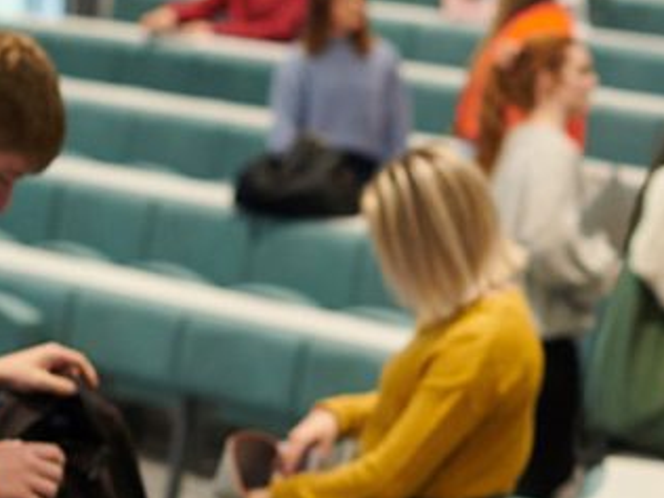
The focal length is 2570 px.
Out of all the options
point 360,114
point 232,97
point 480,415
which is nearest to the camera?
point 480,415

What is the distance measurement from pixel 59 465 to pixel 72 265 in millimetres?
4711

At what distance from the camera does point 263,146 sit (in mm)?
9972

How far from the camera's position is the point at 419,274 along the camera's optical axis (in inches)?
172

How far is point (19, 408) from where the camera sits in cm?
358

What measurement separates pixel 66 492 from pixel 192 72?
8445mm

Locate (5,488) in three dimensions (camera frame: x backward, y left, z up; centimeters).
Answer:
(-335, 43, -32)

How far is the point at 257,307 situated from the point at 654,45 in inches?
238

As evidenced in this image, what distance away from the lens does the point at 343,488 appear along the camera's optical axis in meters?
4.39

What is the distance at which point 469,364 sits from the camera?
4297mm

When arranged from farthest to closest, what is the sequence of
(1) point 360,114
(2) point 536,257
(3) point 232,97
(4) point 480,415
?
(3) point 232,97
(1) point 360,114
(2) point 536,257
(4) point 480,415

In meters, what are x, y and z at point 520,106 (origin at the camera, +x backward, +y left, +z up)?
(-7.21, -0.52, 0.39)

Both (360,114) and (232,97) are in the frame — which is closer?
(360,114)

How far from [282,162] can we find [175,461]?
140cm

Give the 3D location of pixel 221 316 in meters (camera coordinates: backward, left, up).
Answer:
(-7.51, 0.32, -0.20)

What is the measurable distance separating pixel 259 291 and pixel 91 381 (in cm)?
465

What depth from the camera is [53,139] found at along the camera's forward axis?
334 centimetres

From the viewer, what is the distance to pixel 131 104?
34.5ft

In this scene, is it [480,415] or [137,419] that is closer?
[480,415]

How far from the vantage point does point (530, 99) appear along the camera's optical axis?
23.6 feet

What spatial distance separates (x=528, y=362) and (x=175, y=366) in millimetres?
3315

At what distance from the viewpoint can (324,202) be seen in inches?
334

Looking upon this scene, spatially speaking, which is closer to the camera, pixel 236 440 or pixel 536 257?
pixel 236 440
